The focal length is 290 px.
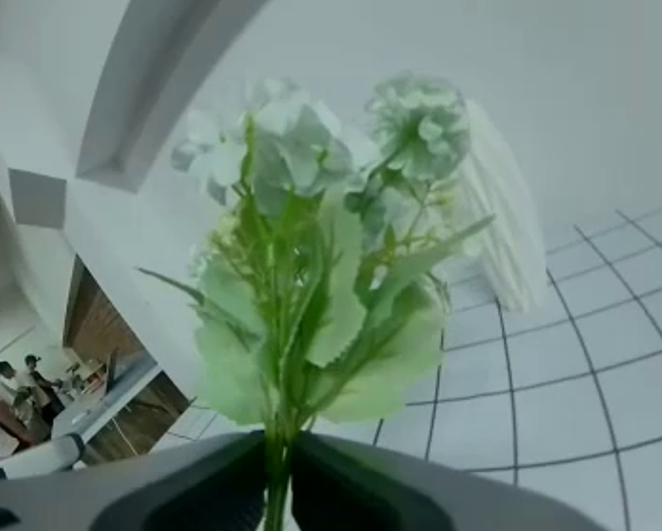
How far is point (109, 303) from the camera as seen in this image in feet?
5.141

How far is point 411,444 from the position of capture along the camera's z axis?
0.218 meters

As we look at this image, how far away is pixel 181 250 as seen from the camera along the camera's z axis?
0.905 m

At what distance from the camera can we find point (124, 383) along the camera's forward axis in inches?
43.64

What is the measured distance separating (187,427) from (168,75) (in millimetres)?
806

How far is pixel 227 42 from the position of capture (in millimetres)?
499

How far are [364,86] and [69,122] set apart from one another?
82.3 centimetres

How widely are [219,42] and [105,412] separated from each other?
1.396 m

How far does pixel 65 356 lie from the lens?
362.4cm

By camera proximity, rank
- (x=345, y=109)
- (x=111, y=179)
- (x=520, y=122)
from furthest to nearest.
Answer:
1. (x=111, y=179)
2. (x=345, y=109)
3. (x=520, y=122)

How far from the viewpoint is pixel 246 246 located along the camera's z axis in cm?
10.3

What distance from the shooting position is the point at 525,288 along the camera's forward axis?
0.275 m

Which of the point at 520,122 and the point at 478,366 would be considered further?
the point at 520,122

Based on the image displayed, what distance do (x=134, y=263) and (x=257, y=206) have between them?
36.22 inches

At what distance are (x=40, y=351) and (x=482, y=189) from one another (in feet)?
20.218

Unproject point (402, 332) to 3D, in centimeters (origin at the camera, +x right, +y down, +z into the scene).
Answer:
(2.8, 2.5, 10.9)

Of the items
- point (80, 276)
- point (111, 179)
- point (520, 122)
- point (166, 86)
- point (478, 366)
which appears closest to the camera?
point (478, 366)

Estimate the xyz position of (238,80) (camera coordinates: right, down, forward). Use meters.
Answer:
(-0.183, -0.398, 0.538)

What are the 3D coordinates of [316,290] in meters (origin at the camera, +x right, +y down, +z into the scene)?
(-0.005, 0.009, 0.102)

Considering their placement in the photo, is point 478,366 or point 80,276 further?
point 80,276

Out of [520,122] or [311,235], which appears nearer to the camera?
[311,235]

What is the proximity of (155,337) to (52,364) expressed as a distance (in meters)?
5.040

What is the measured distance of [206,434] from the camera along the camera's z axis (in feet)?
1.209
